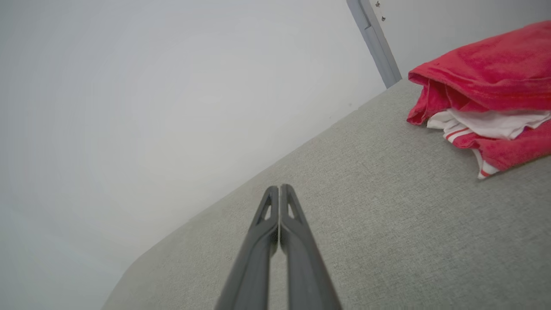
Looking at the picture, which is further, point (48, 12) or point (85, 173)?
point (85, 173)

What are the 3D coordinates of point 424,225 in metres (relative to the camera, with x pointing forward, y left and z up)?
(0.183, -0.130, -0.062)

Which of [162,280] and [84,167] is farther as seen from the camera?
[84,167]

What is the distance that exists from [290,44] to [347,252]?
0.501 metres

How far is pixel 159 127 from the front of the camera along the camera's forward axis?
2.020 feet

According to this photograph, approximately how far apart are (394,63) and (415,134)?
16.73 inches

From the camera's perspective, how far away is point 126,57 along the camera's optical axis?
532 millimetres

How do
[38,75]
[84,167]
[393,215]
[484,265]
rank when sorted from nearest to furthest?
[484,265]
[393,215]
[38,75]
[84,167]

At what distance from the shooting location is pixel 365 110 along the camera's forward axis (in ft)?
1.291

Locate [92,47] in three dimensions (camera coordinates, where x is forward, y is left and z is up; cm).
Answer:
(49.8, 44.3, 26.0)

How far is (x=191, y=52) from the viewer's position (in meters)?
0.540

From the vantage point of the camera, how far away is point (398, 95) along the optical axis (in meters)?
0.363

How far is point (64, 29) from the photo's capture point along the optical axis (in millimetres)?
452

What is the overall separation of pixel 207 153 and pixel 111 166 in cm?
27.8

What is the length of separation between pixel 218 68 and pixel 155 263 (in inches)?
19.75

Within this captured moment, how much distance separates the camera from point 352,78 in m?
0.576

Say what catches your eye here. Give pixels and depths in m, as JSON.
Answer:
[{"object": "garment", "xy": [486, 98], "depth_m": 0.178}]

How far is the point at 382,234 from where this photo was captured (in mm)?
201
